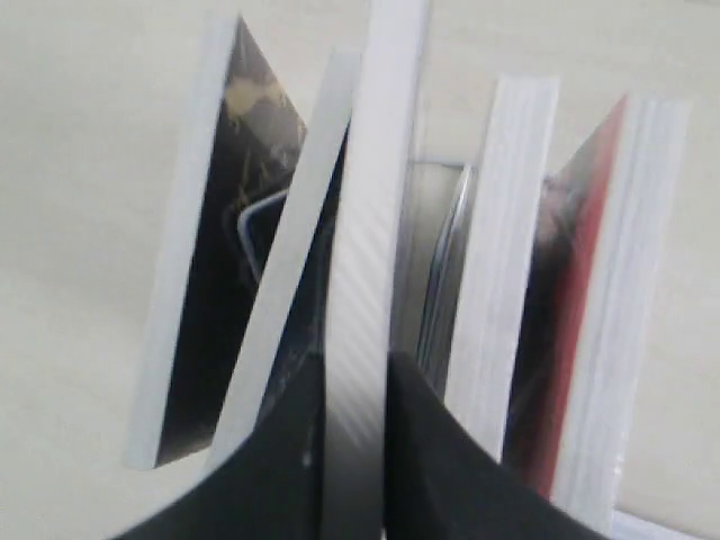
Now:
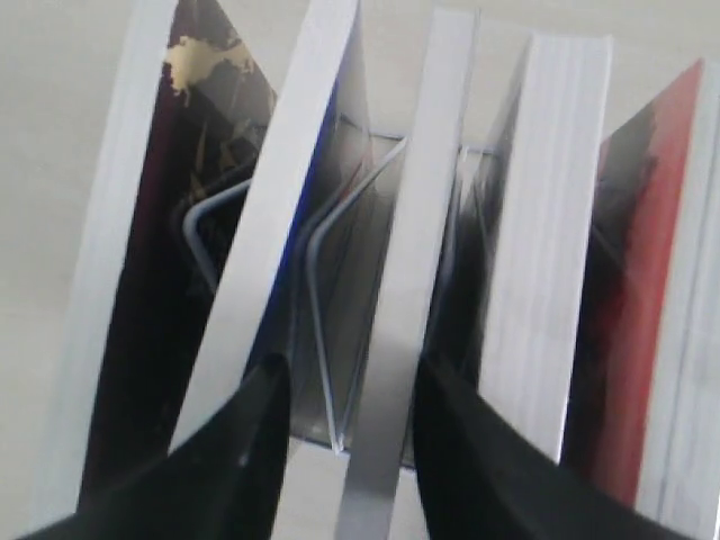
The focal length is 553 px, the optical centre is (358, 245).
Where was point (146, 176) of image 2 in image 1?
[208, 186]
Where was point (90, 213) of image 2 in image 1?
[166, 213]
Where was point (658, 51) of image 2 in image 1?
[641, 83]
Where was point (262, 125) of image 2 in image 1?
[291, 150]
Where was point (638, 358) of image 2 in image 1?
[575, 322]
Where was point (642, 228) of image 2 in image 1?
[584, 228]
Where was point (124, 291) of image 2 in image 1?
[190, 273]
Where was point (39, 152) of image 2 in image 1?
[92, 170]
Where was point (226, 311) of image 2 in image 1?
[268, 286]
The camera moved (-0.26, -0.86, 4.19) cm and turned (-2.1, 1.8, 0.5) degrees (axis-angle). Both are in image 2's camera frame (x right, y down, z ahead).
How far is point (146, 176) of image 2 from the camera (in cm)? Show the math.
In image 1: (208, 186)
Lens distortion: small
With the camera's turn undone = (208, 186) rotated by (2.1, -1.8, -0.5) degrees = (188, 166)
Shift in x = 188 - 146 = 42 px
Pixels from centre = 188 - 358 = -170 px
Depth = (focal length * move right - pixels from centre * move ahead) / shift = (553 * (-0.26) - (-170) * 4.19) / 42 = (-143.78 - (-712.3)) / 42 = 568.52 / 42 = 13.5 cm
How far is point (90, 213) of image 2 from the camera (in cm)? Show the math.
In image 1: (166, 213)
Lens distortion: small
With the camera's turn undone = (166, 213) rotated by (2.1, -1.8, -0.5) degrees = (145, 194)
Shift in x = 145 - 90 = 55 px
Pixels from centre = 145 - 358 = -213 px
Depth = (focal length * move right - pixels from centre * move ahead) / shift = (553 * (-0.26) - (-213) * 4.19) / 55 = (-143.78 - (-892.47)) / 55 = 748.69 / 55 = 13.6 cm
